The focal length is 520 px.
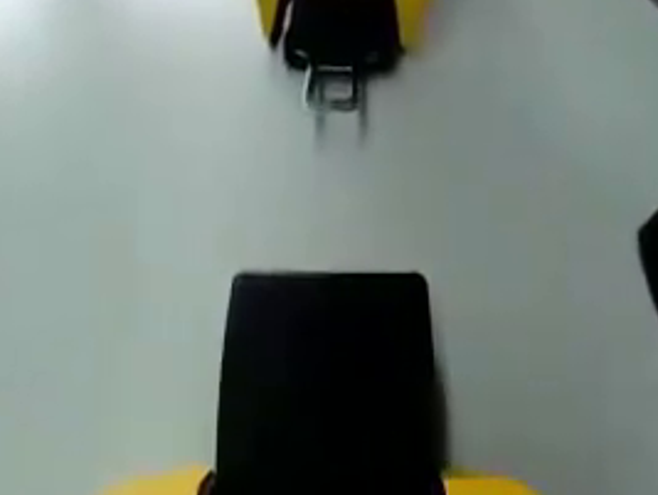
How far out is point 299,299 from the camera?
0.377 ft

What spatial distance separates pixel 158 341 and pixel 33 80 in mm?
173

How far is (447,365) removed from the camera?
0.145 m

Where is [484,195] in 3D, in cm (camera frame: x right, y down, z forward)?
(5.6, -1.8, 18.3)

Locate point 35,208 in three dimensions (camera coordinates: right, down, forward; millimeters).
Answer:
(-113, -14, 178)

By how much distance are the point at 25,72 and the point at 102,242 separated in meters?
0.140

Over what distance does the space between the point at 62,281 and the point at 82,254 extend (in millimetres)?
12

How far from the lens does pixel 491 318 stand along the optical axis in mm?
154

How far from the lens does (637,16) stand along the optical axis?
28.4 cm

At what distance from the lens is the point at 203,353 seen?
0.147 m

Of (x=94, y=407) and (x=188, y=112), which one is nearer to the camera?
(x=94, y=407)

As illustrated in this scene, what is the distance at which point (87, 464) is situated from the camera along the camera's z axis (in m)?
0.125

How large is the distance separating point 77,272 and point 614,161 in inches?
8.41

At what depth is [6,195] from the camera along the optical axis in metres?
0.182

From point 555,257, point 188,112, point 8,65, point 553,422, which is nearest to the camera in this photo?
point 553,422

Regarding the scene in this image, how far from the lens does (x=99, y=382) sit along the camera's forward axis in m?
0.140

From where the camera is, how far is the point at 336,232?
17.3cm

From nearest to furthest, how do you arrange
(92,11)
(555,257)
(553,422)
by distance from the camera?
1. (553,422)
2. (555,257)
3. (92,11)

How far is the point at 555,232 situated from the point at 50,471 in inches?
7.08

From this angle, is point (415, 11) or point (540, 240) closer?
point (540, 240)

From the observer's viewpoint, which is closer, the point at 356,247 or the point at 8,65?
the point at 356,247

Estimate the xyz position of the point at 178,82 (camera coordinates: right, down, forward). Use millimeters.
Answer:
(-68, -75, 222)

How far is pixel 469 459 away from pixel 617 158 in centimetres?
14.4
